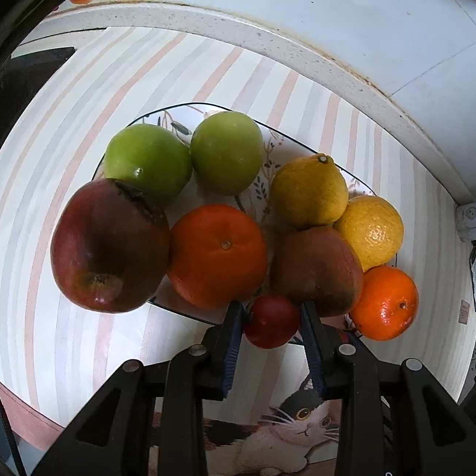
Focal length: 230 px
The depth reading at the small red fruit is 11.0 cm.
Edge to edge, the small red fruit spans 2.8 cm.
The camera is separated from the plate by 20.1 cm.
